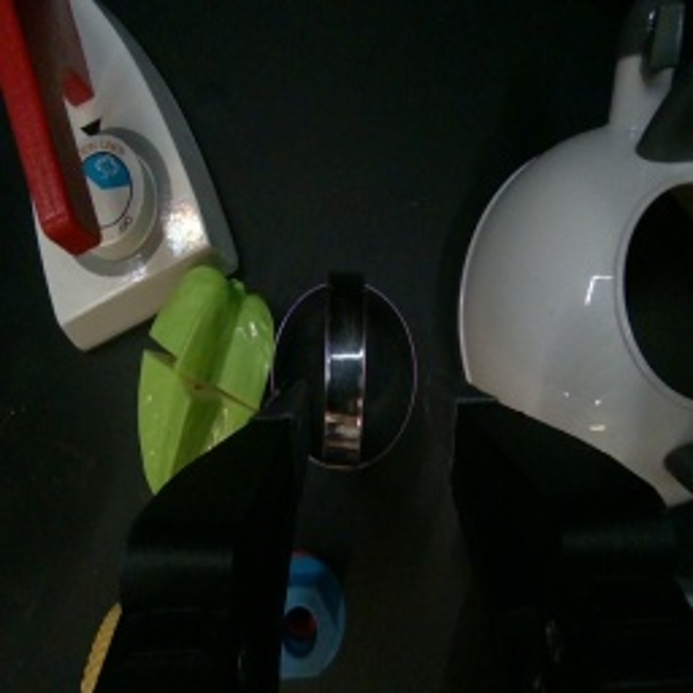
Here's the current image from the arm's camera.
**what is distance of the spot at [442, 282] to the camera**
18.5 cm

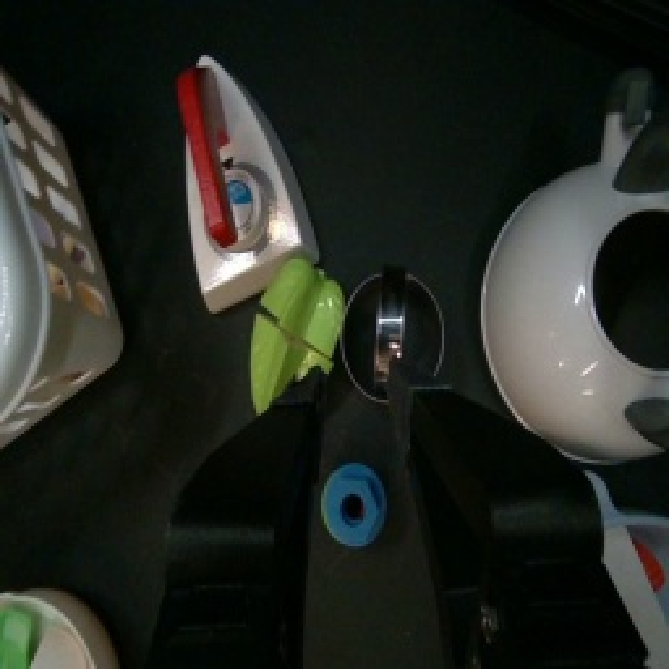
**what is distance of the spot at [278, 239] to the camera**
23.8 cm

